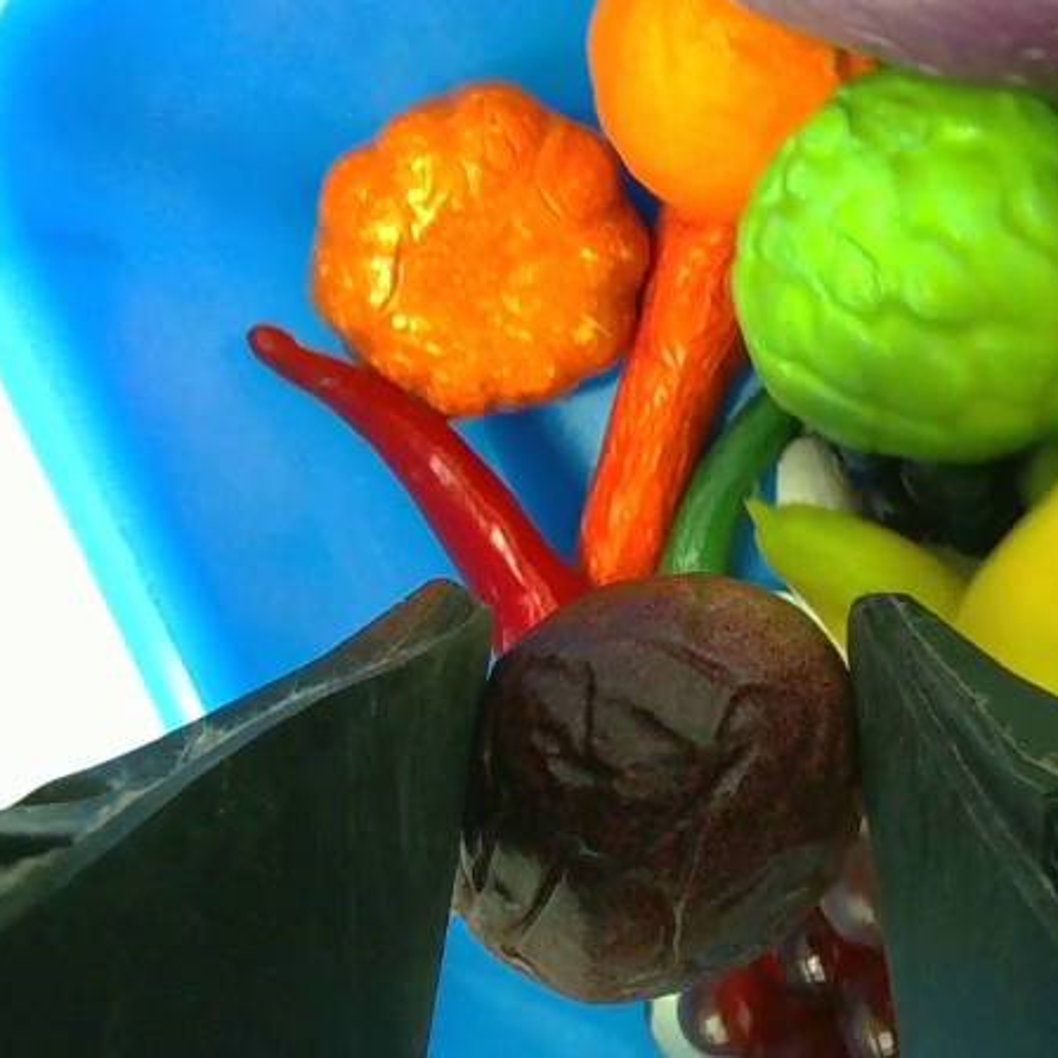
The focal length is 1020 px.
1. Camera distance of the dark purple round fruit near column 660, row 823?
About 0.115m.
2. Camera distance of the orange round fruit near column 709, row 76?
About 0.193m.
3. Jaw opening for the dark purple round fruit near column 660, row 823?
About 0.047m.
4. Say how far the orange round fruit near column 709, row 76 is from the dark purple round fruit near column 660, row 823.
About 0.140m.
